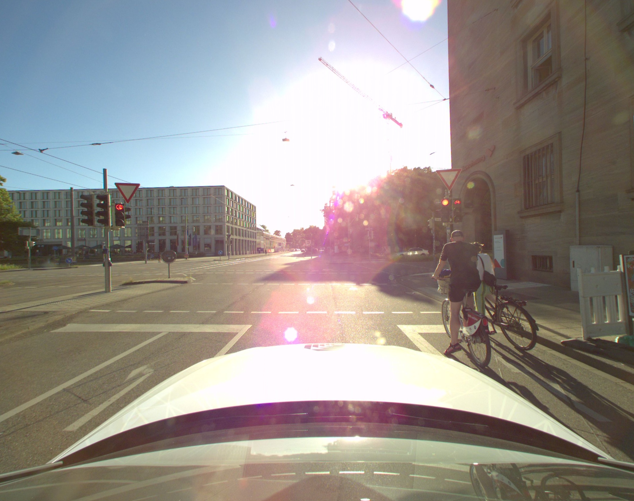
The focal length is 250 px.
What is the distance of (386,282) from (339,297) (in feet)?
13.7

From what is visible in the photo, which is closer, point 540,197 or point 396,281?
point 540,197

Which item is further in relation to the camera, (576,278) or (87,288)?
(87,288)

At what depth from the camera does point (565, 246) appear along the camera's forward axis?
25.1ft

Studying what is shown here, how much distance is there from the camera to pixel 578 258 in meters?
6.91

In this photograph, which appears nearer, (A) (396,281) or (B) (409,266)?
(A) (396,281)

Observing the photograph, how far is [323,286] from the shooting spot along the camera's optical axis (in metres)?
10.5

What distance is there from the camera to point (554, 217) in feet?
26.1

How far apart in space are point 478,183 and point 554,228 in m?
5.50

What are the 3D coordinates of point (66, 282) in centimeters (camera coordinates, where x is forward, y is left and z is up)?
(1366, 1334, -170)

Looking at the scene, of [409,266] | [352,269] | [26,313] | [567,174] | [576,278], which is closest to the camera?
[576,278]

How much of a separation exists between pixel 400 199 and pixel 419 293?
36.3 metres

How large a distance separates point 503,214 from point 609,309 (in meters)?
7.87

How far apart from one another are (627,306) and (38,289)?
18.0m

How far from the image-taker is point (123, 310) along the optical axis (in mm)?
6578

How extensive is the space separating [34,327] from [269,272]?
1182 cm

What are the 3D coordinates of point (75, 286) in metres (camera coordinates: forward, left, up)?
(12.11, 11.41, -1.67)

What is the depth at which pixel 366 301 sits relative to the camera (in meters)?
7.59

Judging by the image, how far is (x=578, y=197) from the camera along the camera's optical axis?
7.16 m

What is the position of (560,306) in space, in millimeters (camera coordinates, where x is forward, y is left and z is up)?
(5627, -5519, -1258)

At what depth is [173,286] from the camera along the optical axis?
421 inches

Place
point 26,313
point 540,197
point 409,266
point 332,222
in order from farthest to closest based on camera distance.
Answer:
point 332,222
point 409,266
point 540,197
point 26,313

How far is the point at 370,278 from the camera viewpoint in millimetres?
13464
